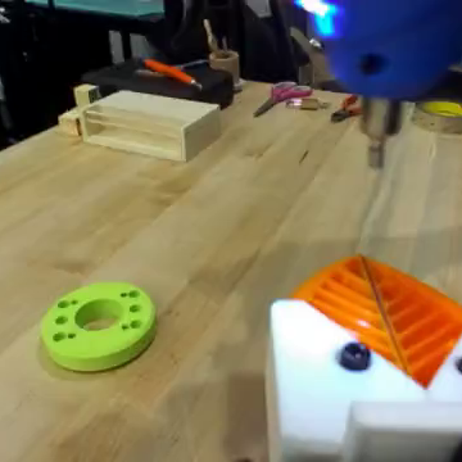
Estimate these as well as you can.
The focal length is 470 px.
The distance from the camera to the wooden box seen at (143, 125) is 688 mm.
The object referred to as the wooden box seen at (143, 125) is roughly 214 mm long.
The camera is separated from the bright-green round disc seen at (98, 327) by 388 mm.
